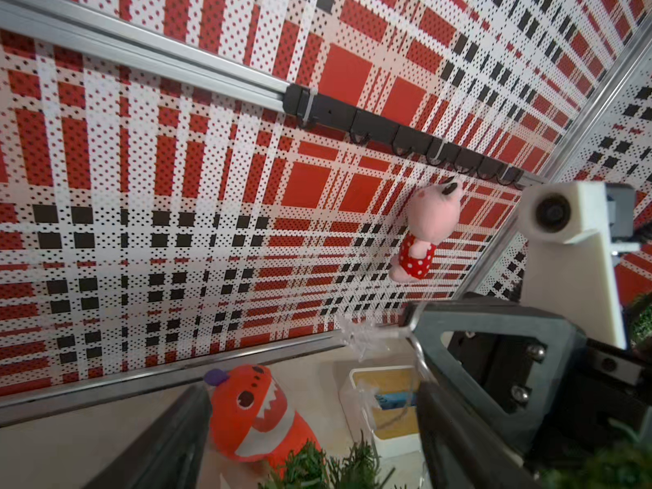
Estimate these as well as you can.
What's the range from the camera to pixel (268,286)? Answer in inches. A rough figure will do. 21 in
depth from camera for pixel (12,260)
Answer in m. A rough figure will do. 0.29 m
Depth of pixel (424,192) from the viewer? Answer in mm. 507 mm
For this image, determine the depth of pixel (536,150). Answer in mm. 684 mm
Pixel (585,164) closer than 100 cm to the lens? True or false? true
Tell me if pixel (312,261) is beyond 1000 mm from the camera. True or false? false
